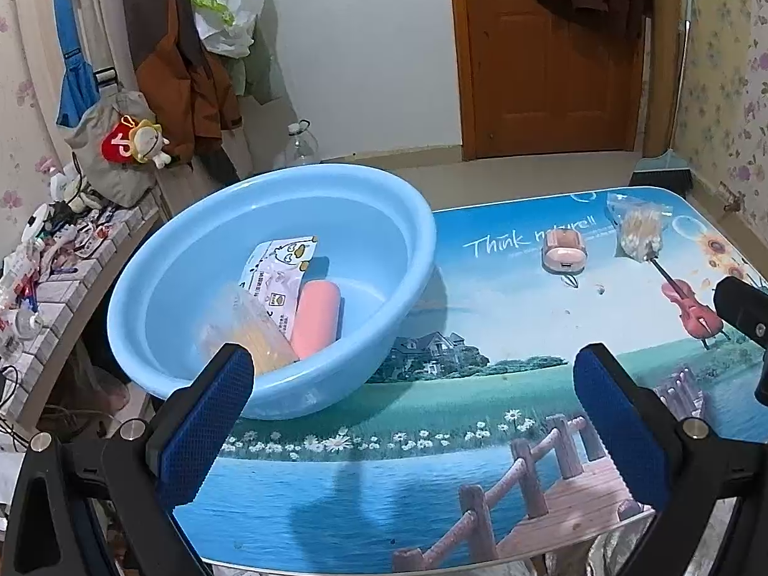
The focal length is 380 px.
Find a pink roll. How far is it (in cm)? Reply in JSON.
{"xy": [318, 312], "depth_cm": 29.5}
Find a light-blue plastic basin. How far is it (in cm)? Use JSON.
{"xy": [373, 225], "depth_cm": 33.3}
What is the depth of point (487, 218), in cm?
43.3
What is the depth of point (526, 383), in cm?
25.3
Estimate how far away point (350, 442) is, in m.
0.229
